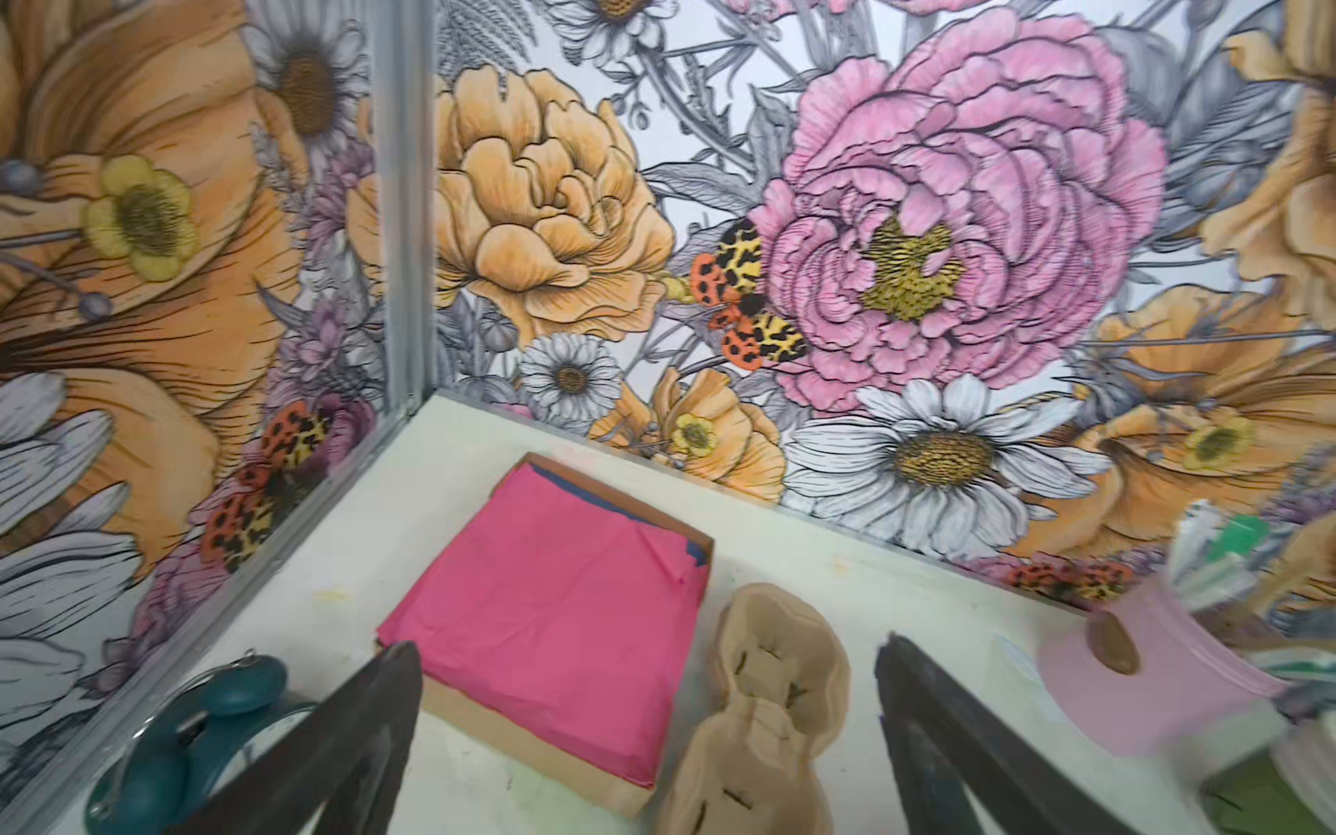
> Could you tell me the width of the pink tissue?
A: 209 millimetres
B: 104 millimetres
A: 209 millimetres
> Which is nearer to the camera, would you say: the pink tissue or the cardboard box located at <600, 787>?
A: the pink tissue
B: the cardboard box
B: the cardboard box
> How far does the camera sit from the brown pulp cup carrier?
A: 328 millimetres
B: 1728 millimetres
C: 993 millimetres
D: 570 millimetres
A: 328 millimetres
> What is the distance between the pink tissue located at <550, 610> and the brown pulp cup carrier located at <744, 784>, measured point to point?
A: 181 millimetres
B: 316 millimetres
A: 181 millimetres
